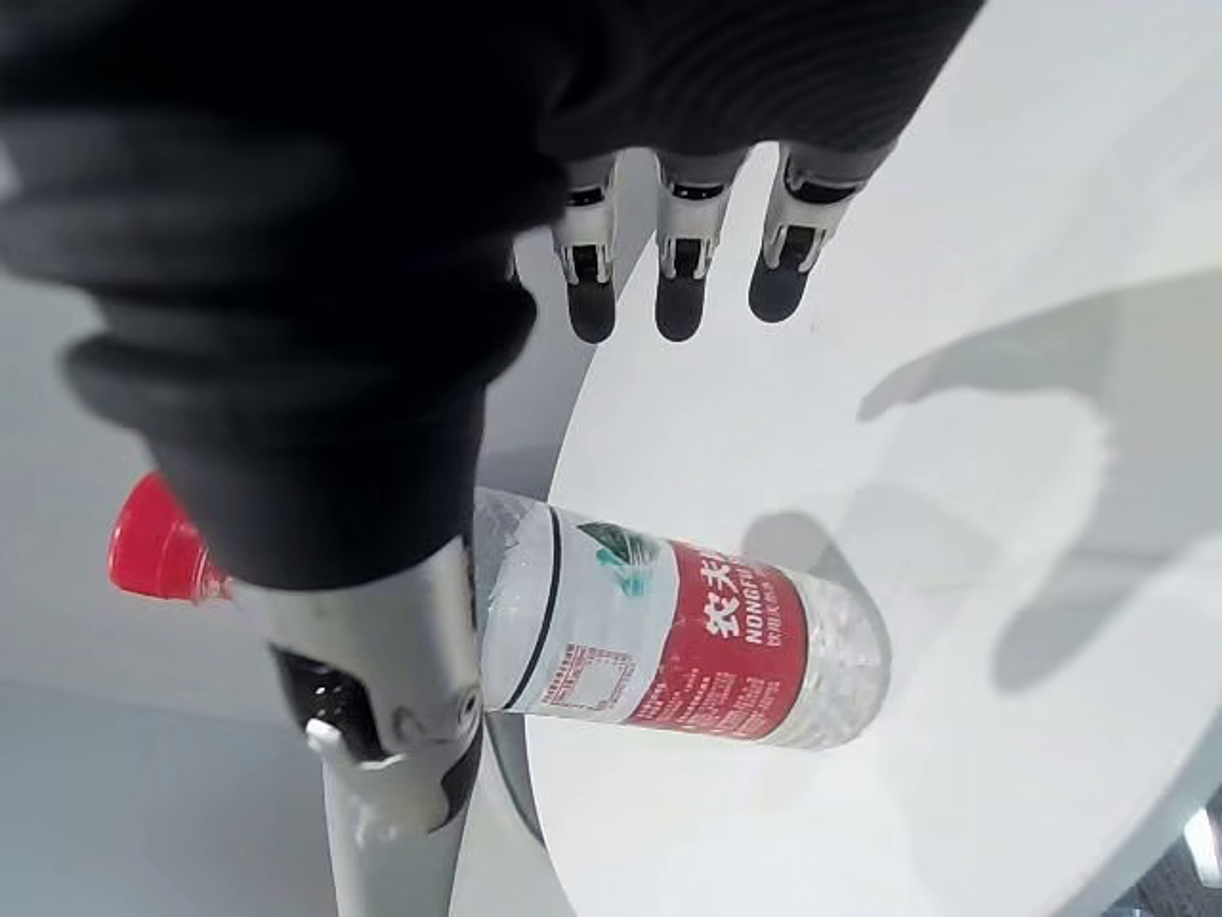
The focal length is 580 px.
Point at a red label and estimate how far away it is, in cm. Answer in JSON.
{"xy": [732, 667], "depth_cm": 17.8}
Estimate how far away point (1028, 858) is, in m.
0.135
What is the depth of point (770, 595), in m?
0.193
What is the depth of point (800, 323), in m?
0.288
